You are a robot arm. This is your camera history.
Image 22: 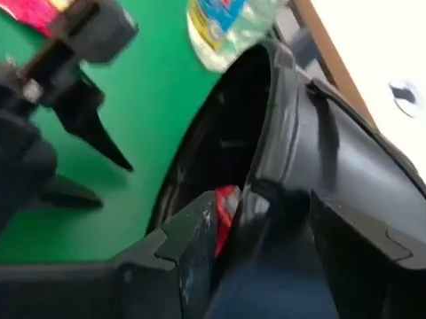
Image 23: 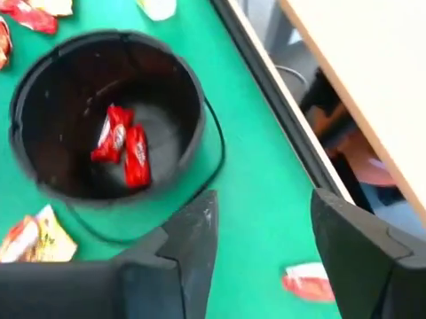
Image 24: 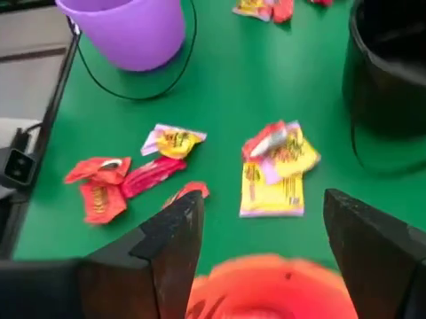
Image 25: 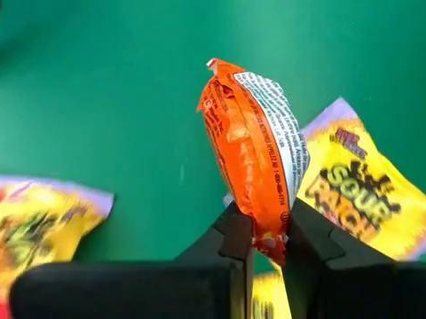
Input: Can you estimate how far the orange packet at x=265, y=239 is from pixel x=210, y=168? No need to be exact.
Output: 7 cm
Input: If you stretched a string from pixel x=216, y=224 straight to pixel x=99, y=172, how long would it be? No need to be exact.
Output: 10 cm
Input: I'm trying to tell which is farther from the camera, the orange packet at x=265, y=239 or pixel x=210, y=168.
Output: pixel x=210, y=168
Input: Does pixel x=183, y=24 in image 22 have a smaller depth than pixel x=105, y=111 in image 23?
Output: yes
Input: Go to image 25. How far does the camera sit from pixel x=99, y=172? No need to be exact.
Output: 16 cm
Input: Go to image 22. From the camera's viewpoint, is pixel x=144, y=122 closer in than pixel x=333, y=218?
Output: no
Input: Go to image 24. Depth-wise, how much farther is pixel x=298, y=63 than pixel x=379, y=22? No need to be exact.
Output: 10 cm
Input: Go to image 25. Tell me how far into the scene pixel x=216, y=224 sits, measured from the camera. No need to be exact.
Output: 8 cm
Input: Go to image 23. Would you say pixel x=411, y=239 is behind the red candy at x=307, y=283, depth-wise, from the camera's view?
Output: no
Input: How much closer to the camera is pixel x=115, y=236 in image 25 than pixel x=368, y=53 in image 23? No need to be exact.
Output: 25 cm
